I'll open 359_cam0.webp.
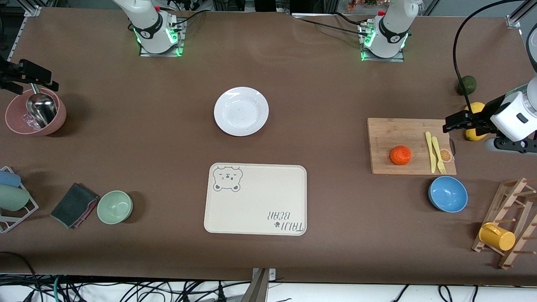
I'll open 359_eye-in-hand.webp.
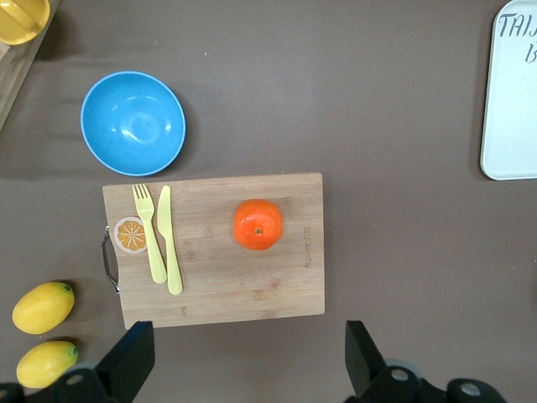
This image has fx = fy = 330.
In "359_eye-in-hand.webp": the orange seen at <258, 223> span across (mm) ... 70
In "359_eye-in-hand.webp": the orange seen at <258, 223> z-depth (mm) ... 446
